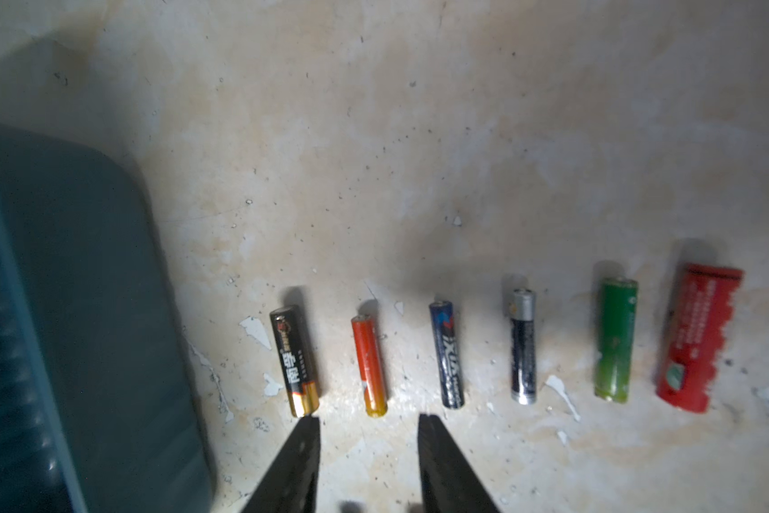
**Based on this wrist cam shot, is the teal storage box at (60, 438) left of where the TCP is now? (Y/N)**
Y

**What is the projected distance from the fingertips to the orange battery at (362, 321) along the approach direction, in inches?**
1.9

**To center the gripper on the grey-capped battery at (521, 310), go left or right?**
right

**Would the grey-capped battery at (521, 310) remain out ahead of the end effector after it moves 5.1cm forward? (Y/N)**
N

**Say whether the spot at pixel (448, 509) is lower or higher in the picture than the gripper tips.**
lower

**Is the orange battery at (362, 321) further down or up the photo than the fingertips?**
up

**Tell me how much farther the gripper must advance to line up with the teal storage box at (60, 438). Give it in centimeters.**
0.7

